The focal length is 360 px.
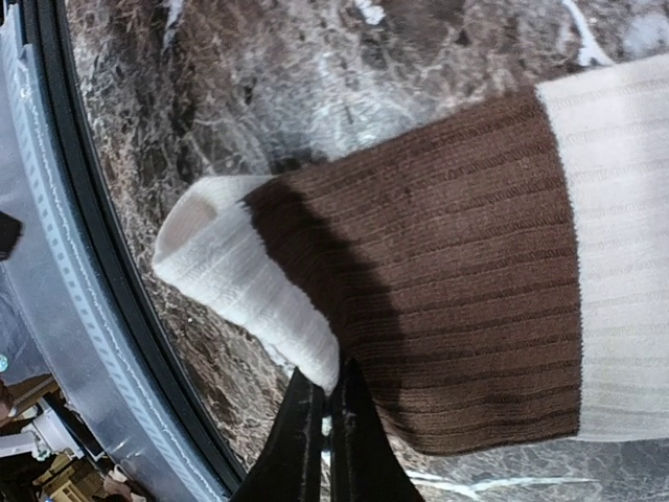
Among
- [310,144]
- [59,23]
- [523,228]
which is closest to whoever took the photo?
[523,228]

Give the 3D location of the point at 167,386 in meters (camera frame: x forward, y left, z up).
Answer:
(0.191, 0.094, -0.081)

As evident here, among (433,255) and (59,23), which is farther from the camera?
(59,23)

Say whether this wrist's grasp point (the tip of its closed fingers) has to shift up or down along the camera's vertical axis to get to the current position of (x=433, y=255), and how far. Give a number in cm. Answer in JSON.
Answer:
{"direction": "up", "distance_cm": 2.9}

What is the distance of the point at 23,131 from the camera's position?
182 millimetres

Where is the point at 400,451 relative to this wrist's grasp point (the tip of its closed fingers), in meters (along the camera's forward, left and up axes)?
(0.031, -0.026, -0.041)

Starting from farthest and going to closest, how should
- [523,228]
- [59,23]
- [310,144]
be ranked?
[59,23]
[310,144]
[523,228]

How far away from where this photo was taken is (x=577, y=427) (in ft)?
0.227

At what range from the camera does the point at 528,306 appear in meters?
0.066

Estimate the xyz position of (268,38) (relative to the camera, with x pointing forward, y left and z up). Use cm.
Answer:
(8.0, 1.4, 5.5)

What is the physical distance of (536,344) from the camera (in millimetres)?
67

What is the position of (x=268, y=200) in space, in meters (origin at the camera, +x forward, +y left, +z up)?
(0.070, 0.011, 0.010)

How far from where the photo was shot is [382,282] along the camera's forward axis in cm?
8.0

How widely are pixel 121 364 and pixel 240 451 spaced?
0.104 metres

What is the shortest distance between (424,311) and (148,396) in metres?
0.211

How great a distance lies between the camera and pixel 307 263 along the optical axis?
0.076 m

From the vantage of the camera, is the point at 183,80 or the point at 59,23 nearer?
the point at 183,80

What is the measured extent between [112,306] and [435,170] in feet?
0.653

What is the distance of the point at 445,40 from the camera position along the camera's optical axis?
6.1 cm

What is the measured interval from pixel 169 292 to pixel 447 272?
11.9cm

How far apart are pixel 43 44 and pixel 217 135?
16.3 cm

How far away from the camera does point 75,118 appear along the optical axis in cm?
14.3

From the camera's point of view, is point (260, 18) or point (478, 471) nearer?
point (260, 18)

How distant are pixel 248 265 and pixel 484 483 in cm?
11.2

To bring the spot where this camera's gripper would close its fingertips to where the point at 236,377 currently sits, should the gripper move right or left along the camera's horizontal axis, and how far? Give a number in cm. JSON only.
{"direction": "left", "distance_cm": 3.9}

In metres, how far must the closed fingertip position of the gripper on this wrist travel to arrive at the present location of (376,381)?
0.017

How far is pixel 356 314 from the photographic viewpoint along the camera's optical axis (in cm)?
8.4
